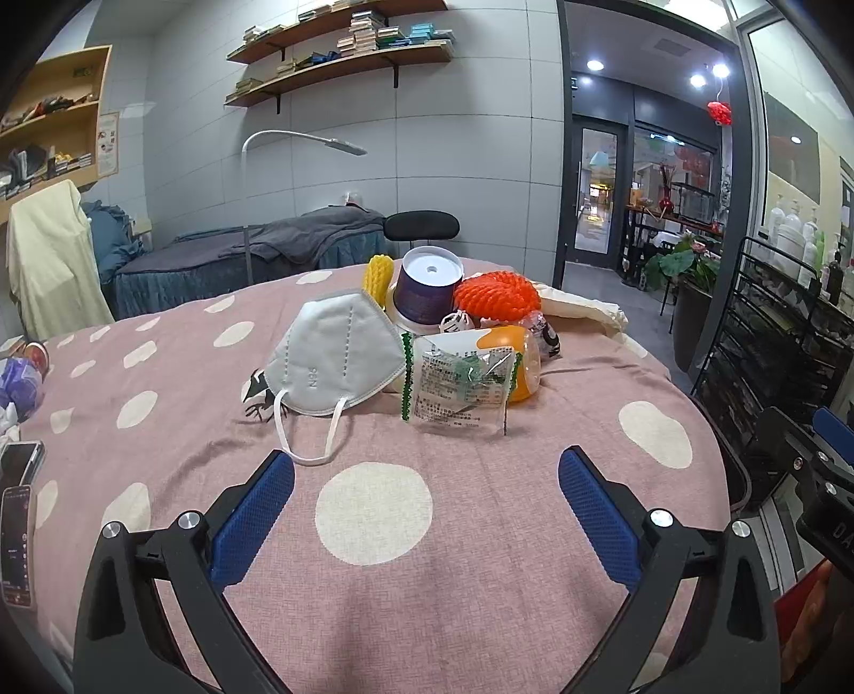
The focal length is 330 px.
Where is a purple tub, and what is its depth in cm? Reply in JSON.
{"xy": [427, 291], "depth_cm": 31.5}
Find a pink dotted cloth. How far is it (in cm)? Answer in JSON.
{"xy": [373, 512], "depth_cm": 16.4}
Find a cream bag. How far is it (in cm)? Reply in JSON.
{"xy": [581, 315], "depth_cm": 32.3}
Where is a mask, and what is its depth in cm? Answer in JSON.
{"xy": [334, 363], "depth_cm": 24.2}
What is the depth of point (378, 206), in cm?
141.5
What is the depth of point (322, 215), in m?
1.062
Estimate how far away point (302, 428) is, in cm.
23.0
